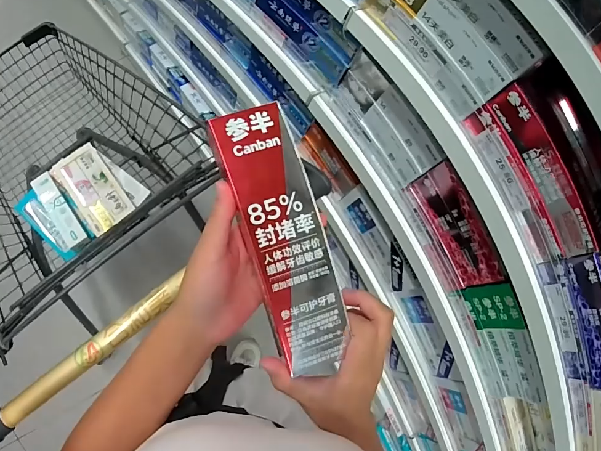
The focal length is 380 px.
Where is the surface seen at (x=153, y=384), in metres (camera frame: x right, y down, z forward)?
(-0.116, 0.128, 0.269)

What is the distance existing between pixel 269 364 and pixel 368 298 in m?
0.094

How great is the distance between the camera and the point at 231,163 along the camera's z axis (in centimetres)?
26.3

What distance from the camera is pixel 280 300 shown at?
269mm

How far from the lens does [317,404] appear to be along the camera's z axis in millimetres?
280

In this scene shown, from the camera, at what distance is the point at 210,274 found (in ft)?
0.869

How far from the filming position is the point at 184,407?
28.9cm

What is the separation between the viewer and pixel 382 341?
0.933 feet

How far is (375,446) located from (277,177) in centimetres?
26.1

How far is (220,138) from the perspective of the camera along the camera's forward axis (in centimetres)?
26.1

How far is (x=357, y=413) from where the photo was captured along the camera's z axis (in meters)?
0.282

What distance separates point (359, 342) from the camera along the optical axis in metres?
0.275

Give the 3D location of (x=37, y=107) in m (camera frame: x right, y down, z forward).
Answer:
(-0.721, -0.387, 0.870)

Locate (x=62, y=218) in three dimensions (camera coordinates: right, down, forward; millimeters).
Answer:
(-555, -34, 770)

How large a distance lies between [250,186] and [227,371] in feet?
0.978

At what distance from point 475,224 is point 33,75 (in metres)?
1.087
